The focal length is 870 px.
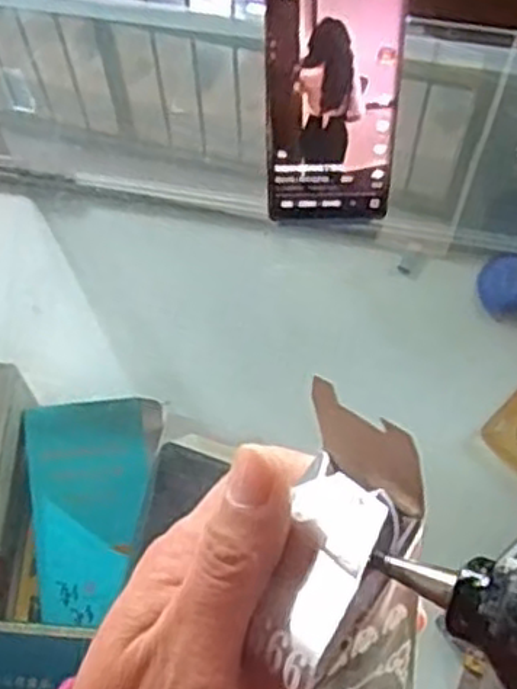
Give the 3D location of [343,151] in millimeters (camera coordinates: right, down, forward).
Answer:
(49, -110, 511)

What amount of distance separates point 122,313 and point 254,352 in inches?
4.85

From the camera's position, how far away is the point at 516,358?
75.9 cm

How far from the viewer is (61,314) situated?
2.546 feet

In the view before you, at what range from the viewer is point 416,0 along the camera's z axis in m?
1.475

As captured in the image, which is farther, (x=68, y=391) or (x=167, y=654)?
(x=68, y=391)

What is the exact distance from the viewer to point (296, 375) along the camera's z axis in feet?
2.540

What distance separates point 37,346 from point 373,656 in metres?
0.601

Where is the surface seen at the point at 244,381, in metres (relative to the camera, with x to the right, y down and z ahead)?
(-0.012, 0.034, 0.771)

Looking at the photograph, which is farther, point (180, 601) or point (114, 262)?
point (114, 262)

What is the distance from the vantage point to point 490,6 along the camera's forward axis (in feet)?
4.687

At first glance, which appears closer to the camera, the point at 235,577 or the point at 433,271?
the point at 235,577

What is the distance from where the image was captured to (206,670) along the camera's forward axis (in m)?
0.204

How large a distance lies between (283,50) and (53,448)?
355 millimetres

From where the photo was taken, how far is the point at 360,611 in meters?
0.206

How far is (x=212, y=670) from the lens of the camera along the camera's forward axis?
0.672ft

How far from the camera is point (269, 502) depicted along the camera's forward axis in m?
0.209

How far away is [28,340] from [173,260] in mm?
147

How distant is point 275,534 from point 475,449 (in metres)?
0.536

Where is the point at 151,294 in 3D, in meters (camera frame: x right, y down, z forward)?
(-0.096, -0.044, 0.781)

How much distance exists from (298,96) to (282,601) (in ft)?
1.126
